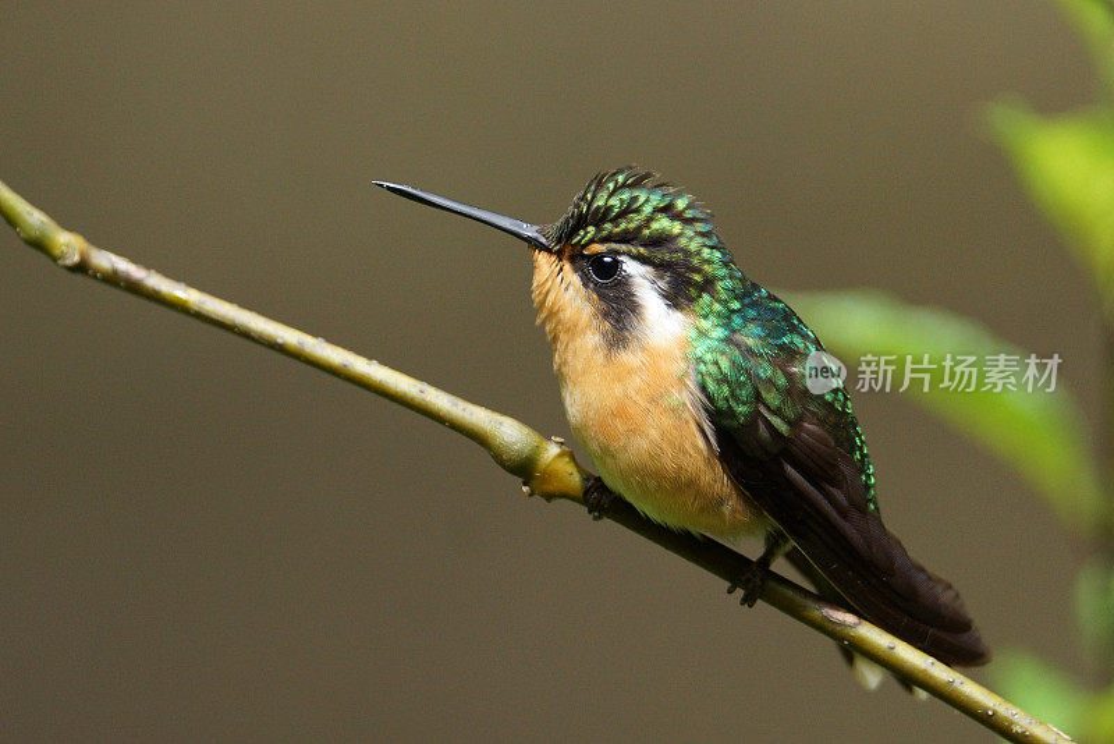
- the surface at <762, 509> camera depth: 19.1 cm
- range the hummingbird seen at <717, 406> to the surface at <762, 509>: 1.4 cm
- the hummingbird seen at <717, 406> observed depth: 18.9 cm
